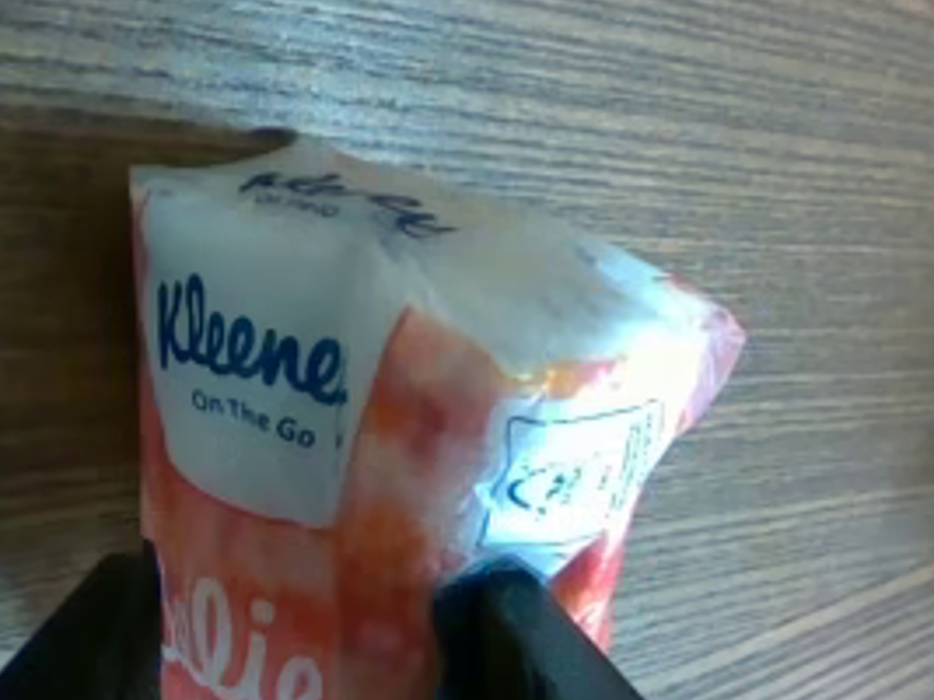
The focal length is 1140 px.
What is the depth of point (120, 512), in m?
0.12
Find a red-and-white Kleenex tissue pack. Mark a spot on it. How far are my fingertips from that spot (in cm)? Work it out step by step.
Where the fingertips would meet: pixel (308, 610), depth: about 9.5 cm
Red-and-white Kleenex tissue pack: pixel (435, 369), depth: about 8.1 cm
Forward = object depth - fingertip depth = 8.1 - 9.5 = -1.4 cm
Right of the fingertips: about 0.9 cm
Down from the fingertips: about -2.2 cm
Distance = sqrt(forward^2 + right^2 + down^2) = sqrt((-1.4)^2 + 0.9^2 + (-2.2)^2) = 2.8 cm
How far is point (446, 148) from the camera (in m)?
0.14
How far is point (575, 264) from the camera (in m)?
0.09
